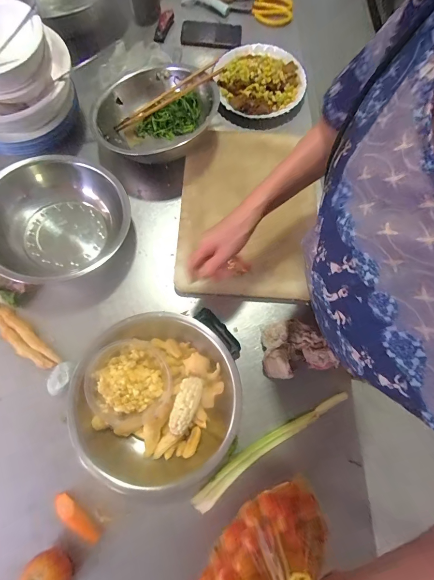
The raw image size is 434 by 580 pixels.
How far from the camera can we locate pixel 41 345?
0.559 meters

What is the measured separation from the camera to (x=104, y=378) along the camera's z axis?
496 millimetres

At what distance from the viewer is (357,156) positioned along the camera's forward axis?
236 millimetres

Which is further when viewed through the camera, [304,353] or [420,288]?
[304,353]

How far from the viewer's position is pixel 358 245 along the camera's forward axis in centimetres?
24.0

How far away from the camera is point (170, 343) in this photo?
0.547m

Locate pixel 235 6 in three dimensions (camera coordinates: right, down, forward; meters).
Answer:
(0.050, -0.787, 0.808)

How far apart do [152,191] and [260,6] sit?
64.1 cm

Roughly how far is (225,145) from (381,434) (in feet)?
2.265

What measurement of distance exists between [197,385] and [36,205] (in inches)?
18.60

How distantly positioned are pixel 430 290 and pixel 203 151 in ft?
1.920

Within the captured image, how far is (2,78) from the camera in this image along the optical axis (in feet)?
1.717

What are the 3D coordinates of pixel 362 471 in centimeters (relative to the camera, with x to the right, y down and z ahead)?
(26.4, 32.9, 52.8)

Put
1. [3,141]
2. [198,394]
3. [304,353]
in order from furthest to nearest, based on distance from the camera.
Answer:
1. [3,141]
2. [304,353]
3. [198,394]

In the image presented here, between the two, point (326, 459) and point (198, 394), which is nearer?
point (198, 394)

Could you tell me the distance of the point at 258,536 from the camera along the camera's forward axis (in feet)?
1.170

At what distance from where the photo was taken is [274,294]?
60.4cm

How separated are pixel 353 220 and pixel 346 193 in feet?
0.080

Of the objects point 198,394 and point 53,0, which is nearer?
point 198,394

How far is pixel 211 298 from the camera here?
0.604 meters

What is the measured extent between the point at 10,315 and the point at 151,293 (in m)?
0.274

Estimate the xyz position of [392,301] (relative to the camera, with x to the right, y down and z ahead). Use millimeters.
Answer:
(134, 9, 223)

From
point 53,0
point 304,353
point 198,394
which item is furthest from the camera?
point 53,0
